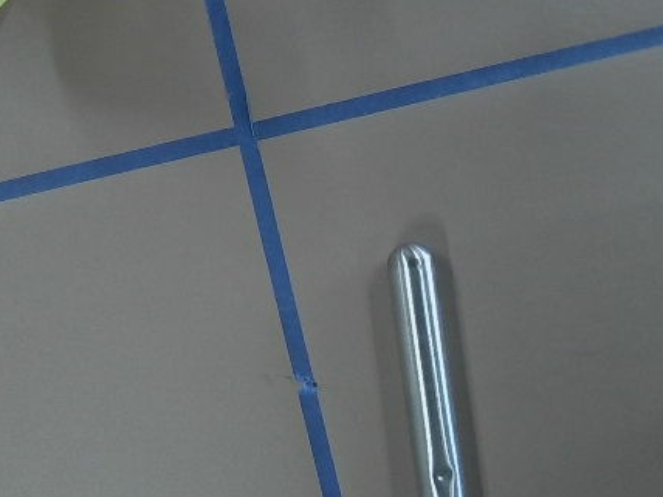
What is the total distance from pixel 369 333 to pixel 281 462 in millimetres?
84

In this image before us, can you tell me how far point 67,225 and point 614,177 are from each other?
287 millimetres

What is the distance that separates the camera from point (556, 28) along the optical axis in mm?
382

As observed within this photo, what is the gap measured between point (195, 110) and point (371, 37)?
0.097 m

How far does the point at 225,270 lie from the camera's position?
0.379 metres

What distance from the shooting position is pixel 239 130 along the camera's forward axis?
1.241ft

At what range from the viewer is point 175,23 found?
1.235ft

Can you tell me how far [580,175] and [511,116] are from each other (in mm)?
47

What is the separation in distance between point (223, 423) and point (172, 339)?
0.172 feet

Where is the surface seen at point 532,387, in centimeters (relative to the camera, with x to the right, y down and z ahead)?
(10.7, 7.5, 38.4)

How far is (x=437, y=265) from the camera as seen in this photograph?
1.253 feet

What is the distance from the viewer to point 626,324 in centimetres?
38.5

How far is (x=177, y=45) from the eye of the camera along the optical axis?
37.7cm

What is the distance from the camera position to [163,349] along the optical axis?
1.242 ft

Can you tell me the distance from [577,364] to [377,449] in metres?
0.116

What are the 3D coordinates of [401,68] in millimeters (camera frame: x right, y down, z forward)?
(36, -92, 380)

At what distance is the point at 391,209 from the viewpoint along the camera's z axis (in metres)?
0.381

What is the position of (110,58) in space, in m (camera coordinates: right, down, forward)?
(-0.113, -0.098, 0.376)
